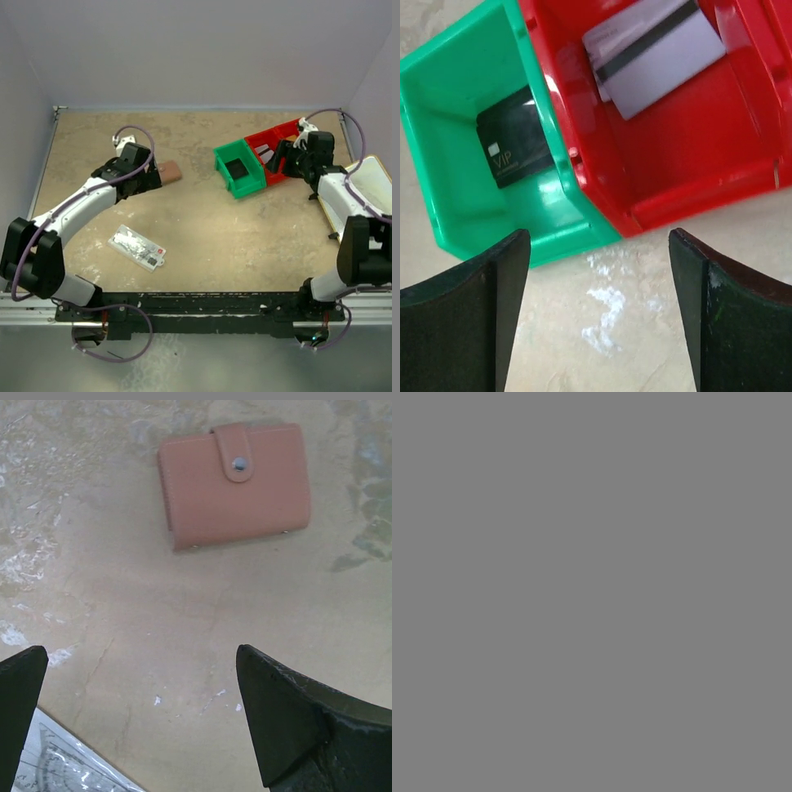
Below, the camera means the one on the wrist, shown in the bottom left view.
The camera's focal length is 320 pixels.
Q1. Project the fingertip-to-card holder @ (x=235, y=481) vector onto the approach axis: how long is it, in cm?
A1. 12.5 centimeters

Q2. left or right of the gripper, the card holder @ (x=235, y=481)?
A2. right

